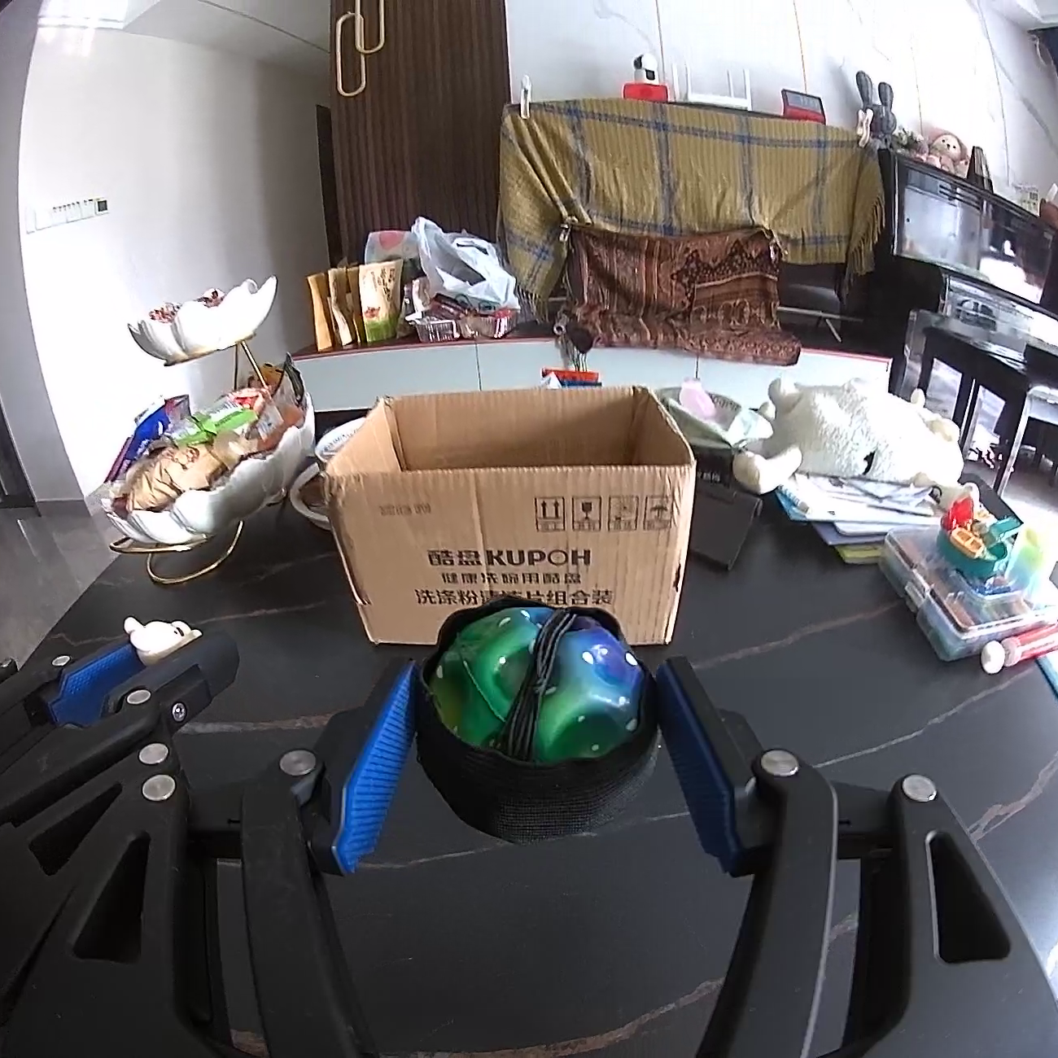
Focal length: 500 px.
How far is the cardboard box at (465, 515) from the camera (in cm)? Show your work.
Real size ≈ 22.5 cm
Opposite edges: (330, 515), (690, 515)
Size in the image = 690 - 330 = 360 px
Distance from the camera = focal length × real size / size in the image = 500 × 22.5 / 360 = 31.2 cm
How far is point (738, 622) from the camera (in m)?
0.376
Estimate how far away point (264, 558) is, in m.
0.484
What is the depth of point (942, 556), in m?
0.351
